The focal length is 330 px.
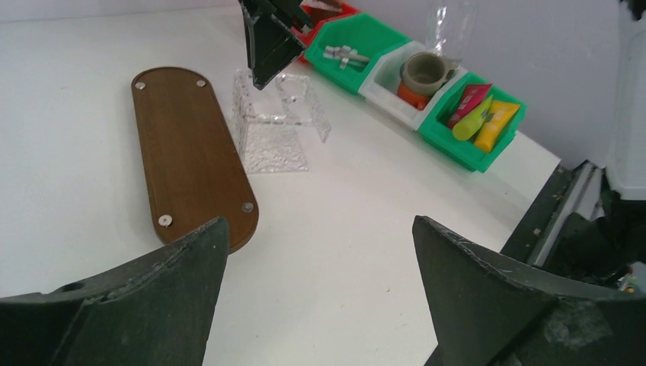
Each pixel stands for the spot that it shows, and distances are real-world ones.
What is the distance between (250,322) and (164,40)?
497 millimetres

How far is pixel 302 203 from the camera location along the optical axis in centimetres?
39.8

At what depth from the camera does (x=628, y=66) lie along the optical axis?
0.950 feet

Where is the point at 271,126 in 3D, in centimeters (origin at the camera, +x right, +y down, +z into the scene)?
(-7.7, -8.4, 47.5)

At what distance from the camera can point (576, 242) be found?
17.06 inches

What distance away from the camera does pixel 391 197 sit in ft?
1.467

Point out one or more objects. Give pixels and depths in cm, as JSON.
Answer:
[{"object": "toothpaste", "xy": [474, 101], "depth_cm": 56.2}, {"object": "green bin", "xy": [455, 146], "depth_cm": 50.7}]

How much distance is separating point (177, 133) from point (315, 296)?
9.68 inches

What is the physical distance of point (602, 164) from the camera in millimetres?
648

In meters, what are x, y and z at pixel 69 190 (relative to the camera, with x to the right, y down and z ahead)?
(-0.259, 0.006, 0.330)

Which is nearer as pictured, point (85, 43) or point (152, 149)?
point (152, 149)

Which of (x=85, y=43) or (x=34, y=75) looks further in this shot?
(x=85, y=43)

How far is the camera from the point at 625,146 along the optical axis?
12.92 inches

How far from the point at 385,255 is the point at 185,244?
0.303 meters

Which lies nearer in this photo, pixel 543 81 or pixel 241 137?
pixel 241 137

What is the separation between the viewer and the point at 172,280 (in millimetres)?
93

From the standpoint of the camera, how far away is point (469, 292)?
0.092 m

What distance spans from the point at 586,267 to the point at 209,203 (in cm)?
47.7
